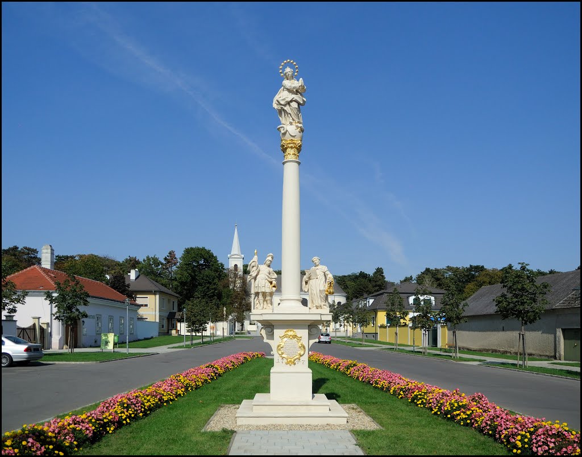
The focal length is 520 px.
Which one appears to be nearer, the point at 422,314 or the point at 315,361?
the point at 315,361

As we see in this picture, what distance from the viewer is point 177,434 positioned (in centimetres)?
955

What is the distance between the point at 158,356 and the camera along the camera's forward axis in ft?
110

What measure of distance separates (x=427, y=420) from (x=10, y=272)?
129 feet

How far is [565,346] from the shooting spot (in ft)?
104

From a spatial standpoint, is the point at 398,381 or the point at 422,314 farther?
the point at 422,314

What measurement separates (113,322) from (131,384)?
32.8m

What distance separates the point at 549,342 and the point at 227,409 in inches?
1087

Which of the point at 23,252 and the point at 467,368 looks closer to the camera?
the point at 467,368

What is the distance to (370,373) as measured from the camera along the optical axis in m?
18.2

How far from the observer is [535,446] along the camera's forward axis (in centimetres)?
813

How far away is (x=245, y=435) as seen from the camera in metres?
9.66

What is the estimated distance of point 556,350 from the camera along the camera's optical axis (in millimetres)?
32406

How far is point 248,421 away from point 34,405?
618 centimetres

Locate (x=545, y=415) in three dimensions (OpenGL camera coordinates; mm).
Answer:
(5912, -4346, -12125)

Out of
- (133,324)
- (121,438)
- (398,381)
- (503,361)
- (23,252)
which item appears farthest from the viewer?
(23,252)

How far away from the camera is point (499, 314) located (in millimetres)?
39250

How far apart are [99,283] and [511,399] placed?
152ft

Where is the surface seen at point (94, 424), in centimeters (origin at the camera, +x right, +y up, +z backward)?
(-344, -342, -913)

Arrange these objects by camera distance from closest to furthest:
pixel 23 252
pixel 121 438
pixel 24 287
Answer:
pixel 121 438, pixel 24 287, pixel 23 252

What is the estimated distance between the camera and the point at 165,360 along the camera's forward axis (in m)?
29.7

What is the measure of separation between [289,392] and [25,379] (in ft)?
41.4

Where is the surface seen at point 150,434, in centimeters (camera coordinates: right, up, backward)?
(-255, -374, -949)
